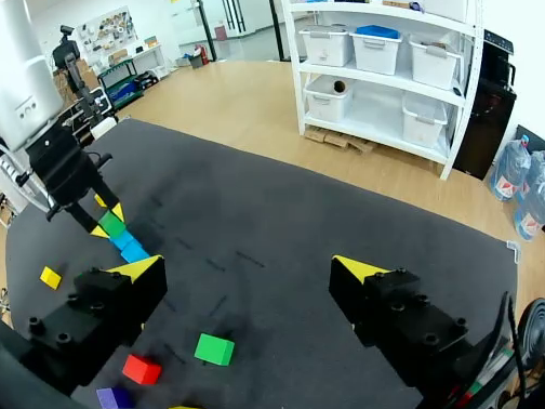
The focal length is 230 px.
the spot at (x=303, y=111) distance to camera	153cm.
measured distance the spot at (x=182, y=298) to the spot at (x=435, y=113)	151cm.
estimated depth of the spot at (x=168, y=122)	215cm.
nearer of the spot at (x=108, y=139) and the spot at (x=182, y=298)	The spot at (x=182, y=298).
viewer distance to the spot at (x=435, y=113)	105cm.
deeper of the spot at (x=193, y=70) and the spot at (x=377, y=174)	The spot at (x=193, y=70).
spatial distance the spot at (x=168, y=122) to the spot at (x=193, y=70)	192cm.
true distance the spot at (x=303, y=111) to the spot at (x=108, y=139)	128cm.
